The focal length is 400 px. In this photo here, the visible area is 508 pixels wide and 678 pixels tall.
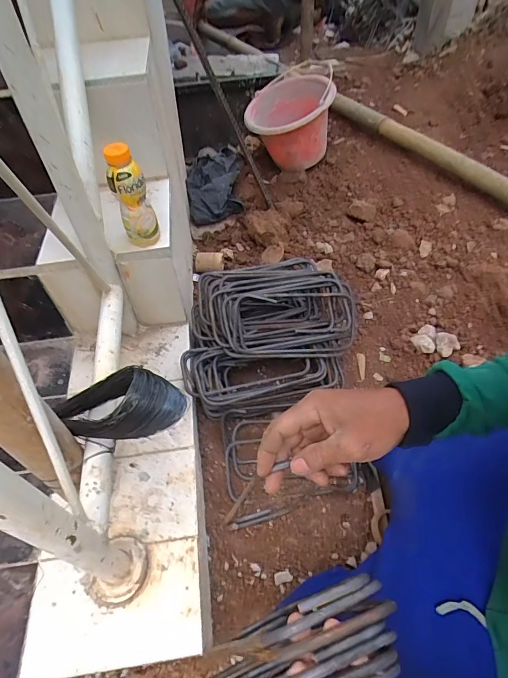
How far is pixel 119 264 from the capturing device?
0.745 m

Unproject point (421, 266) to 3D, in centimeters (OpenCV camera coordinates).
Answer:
(43.3, -18.8, 103.1)

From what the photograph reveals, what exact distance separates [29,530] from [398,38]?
220.3cm

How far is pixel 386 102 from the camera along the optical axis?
1452 millimetres

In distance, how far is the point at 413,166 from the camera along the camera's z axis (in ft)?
4.050

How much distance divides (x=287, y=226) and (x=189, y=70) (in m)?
0.857

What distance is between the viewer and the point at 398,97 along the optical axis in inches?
57.19

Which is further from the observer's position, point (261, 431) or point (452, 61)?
point (452, 61)

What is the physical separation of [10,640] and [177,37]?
6.076 feet

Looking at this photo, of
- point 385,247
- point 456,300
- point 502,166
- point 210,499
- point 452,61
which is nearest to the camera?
point 210,499

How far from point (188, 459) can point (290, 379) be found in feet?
0.784

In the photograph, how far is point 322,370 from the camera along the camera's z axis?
0.783 m

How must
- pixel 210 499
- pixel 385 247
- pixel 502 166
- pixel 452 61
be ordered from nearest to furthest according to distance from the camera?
pixel 210 499, pixel 385 247, pixel 502 166, pixel 452 61

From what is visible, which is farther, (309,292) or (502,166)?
(502,166)

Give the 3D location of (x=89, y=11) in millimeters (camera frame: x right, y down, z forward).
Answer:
(-344, -686, 833)

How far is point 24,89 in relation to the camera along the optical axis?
49.5cm

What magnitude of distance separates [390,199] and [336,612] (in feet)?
3.714

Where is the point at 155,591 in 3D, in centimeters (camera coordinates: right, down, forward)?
(-14.5, 37.1, 58.4)

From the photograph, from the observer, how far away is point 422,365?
87.8 centimetres

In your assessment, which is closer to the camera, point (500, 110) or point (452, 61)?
point (500, 110)

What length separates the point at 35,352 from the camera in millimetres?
862

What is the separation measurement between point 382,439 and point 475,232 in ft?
3.107

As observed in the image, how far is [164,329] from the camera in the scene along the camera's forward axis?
88.0 centimetres
